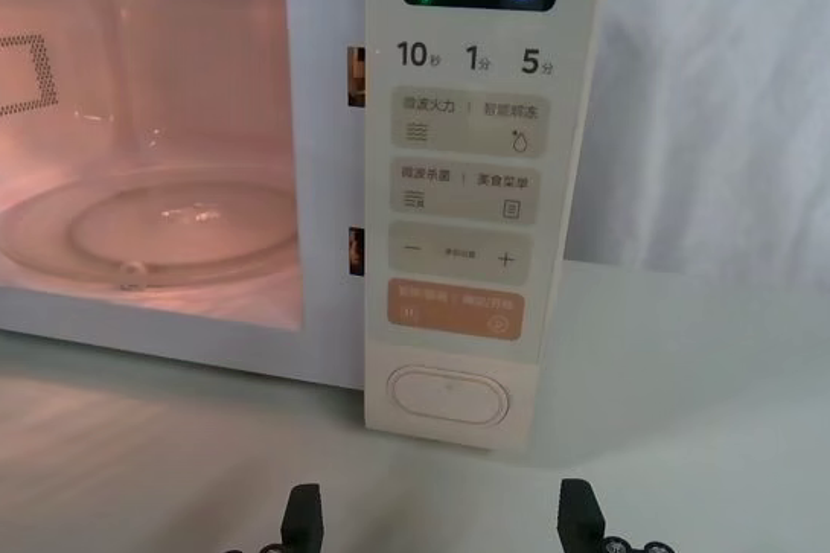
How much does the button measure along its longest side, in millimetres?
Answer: 57
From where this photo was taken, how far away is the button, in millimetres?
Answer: 281
